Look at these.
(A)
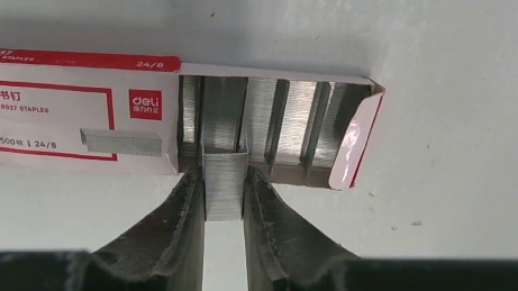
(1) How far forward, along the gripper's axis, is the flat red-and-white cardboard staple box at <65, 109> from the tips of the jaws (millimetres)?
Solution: 8
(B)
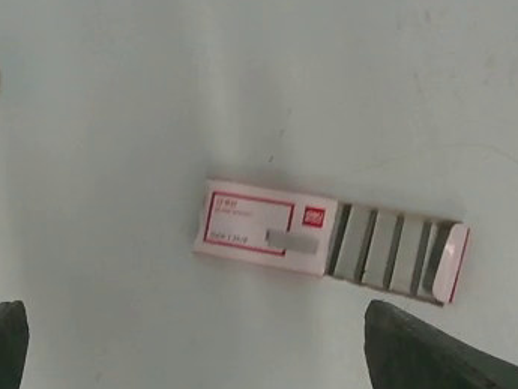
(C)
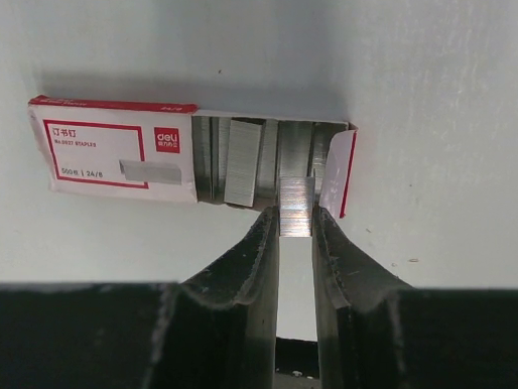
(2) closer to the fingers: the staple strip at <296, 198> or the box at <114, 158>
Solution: staple strip
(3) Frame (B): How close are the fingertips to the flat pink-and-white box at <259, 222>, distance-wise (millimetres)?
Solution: 155
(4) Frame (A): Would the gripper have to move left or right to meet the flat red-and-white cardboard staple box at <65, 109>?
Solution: left
